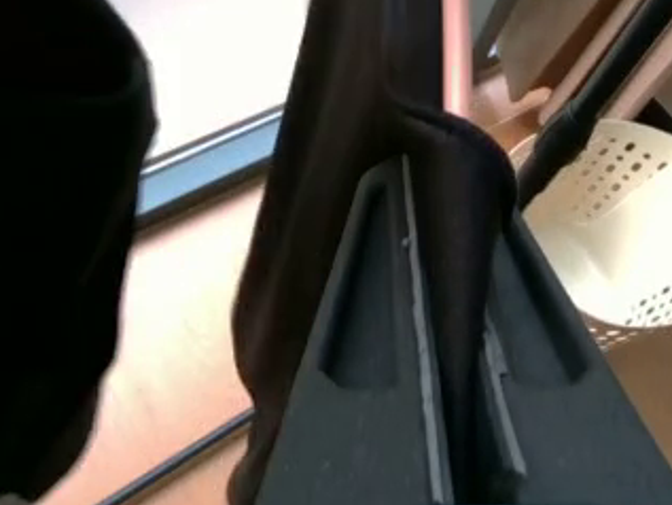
The spot at pixel (522, 30) vs the spot at pixel (615, 126): is the first one farther from the camera? Reply YES or NO.
YES
The spot at pixel (206, 109) vs the spot at pixel (126, 410): is the first one farther from the camera? Reply YES or NO.
YES
How far into the scene is the spot at pixel (145, 268), counting from the camera? (in feet) Number only.
4.1
Find the distance between the spot at pixel (160, 206) and the camera. (in feet) Number only.
4.1
